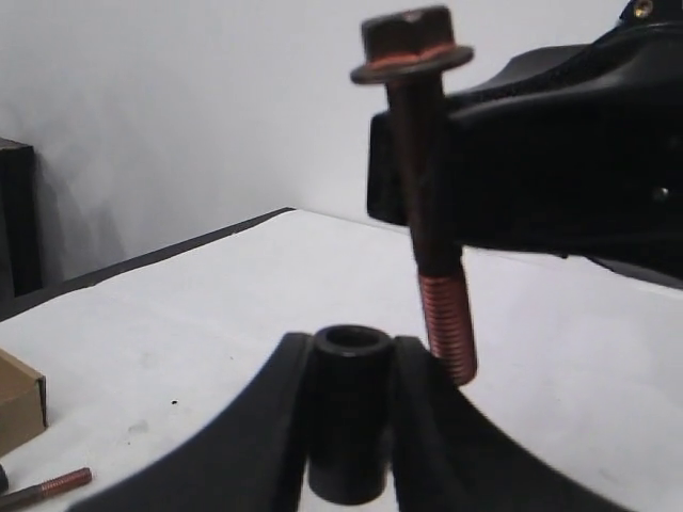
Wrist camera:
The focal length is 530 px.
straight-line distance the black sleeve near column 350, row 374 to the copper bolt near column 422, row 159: 4.4 cm
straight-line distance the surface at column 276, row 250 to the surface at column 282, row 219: 14.2 cm
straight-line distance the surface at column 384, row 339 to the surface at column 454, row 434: 3.5 cm
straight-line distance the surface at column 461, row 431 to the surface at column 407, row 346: 3.2 cm
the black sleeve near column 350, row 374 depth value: 10.3 cm
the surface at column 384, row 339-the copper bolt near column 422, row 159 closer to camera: The copper bolt near column 422, row 159
